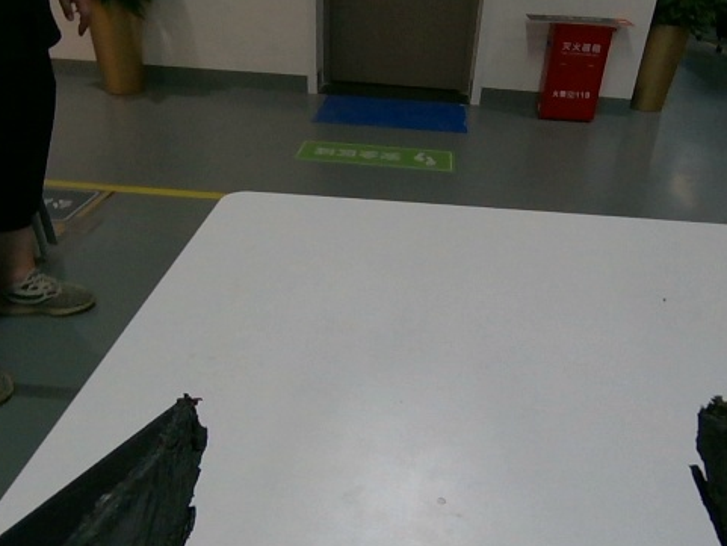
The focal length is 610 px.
Of the two, pixel <638, 336> and pixel <218, 463>, the farther is pixel <638, 336>.
Of pixel <479, 244> and pixel <538, 522>, the camera is closer to pixel <538, 522>.
The depth of pixel <300, 524> is 0.325 m.
From where the picture was taken, pixel <278, 282> is about 0.570 m away.
The distance from the camera to pixel <213, 245> comes out to 0.633 m.
